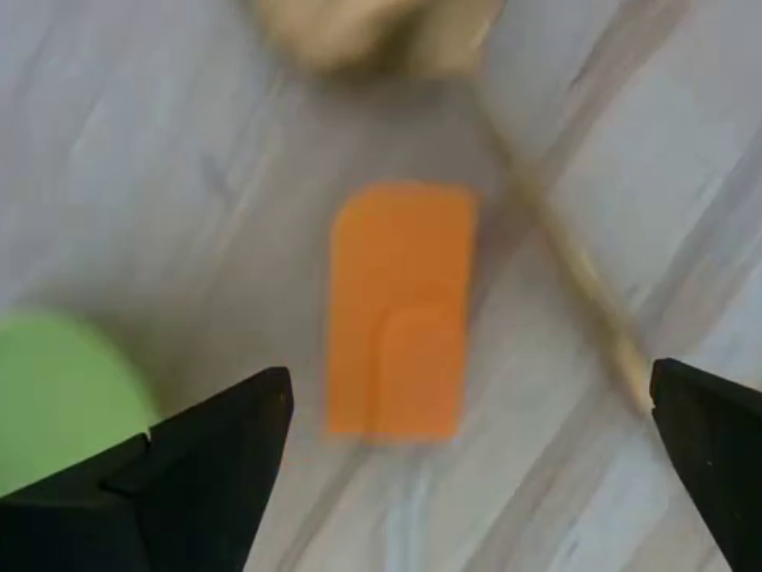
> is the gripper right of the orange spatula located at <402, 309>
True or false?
True.
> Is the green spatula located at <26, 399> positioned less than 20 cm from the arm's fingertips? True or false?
True.
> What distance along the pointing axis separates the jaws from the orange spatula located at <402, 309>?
0.012 m.
